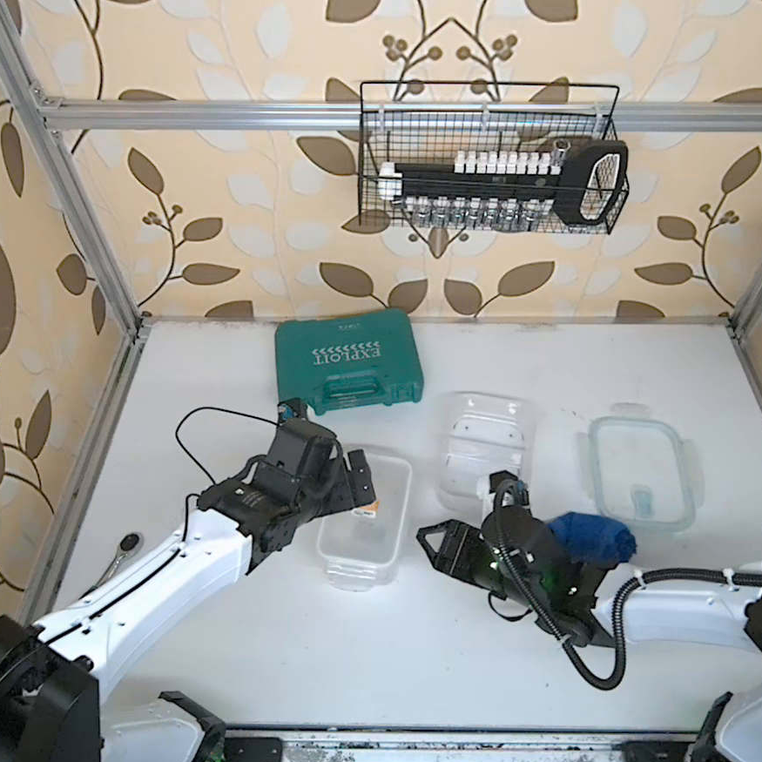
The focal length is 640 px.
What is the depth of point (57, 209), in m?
1.037
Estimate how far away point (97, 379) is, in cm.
116.8
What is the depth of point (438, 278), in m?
1.194
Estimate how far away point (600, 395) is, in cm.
112.0
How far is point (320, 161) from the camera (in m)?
1.013
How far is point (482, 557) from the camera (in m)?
0.767
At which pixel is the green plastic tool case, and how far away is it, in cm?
(321, 365), 110.4 cm
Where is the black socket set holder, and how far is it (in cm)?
(588, 181), 85.3 cm
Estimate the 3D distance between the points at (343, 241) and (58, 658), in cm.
82.8
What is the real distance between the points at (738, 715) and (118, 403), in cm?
100.7
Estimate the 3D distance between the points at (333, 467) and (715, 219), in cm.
80.3
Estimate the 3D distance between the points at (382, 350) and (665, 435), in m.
0.494
